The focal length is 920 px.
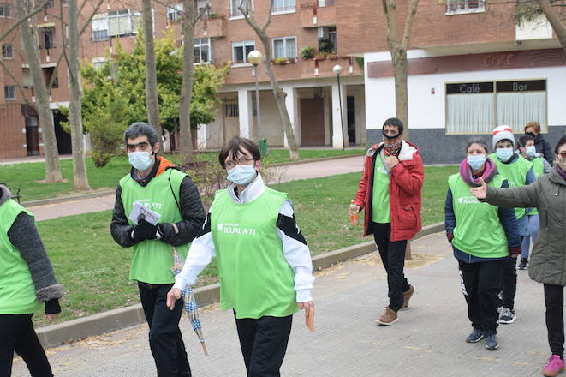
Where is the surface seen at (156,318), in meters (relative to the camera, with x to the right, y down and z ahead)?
(-0.81, 0.83, 5.88)

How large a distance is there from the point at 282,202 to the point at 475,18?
28.2 metres

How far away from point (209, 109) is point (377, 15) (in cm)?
1120

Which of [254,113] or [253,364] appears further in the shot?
[254,113]

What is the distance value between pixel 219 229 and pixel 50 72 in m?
58.2

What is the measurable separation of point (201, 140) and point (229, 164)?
4949 centimetres

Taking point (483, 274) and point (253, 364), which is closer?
point (253, 364)

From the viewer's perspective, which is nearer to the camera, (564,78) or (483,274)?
(483,274)

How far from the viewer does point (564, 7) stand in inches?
999

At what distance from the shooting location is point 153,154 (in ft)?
20.1

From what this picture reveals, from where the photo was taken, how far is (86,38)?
2282 inches

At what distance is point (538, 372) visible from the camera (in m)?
6.92

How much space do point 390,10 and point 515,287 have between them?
8625 mm

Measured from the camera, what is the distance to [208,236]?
549 centimetres

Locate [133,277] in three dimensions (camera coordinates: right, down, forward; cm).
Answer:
(-99, 59, 609)

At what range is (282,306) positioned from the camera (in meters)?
5.18

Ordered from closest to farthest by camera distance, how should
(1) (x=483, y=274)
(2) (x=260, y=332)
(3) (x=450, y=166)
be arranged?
(2) (x=260, y=332)
(1) (x=483, y=274)
(3) (x=450, y=166)

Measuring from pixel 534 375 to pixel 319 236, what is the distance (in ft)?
24.1

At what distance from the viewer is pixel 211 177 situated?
15.6 metres

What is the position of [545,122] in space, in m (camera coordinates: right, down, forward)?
(9.40, -2.34, 32.89)

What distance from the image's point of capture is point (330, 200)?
19332 mm

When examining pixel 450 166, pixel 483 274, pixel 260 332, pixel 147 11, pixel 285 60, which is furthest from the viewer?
pixel 285 60

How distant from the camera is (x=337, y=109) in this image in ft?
169
